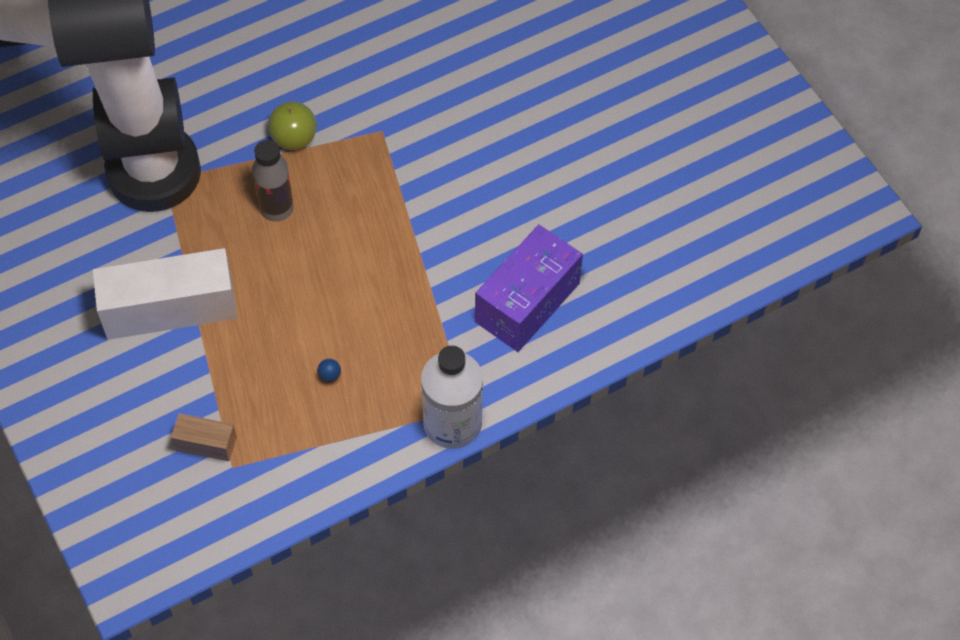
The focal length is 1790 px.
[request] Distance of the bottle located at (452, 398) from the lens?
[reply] 1.98 metres
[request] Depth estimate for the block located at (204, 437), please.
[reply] 2.05 metres
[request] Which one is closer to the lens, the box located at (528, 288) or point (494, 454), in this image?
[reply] The box located at (528, 288)
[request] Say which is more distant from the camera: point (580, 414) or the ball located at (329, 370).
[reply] Point (580, 414)
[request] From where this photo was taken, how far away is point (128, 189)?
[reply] 2.21 metres
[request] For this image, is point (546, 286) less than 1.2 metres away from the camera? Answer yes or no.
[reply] No
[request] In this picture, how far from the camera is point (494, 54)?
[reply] 2.36 metres
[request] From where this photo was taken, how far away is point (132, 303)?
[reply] 2.09 metres
